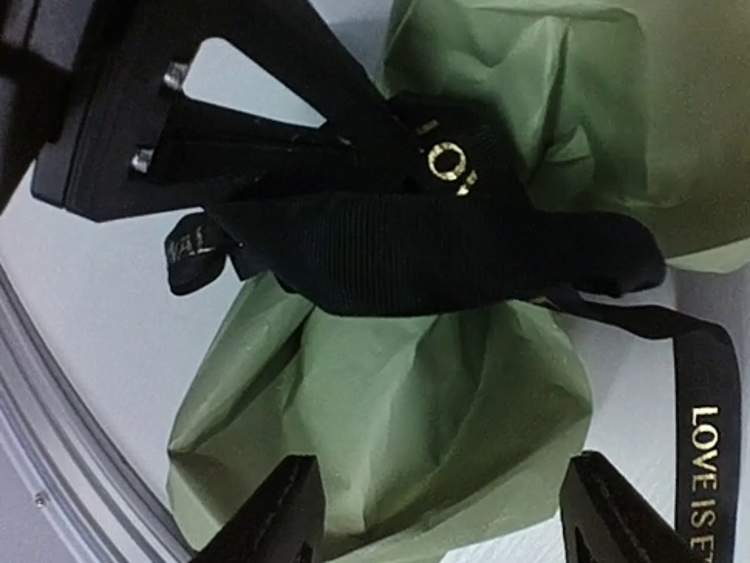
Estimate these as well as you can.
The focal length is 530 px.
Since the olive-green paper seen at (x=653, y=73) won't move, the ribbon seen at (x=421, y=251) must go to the right in the image to meet it.
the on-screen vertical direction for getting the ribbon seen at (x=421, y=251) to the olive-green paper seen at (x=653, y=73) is up
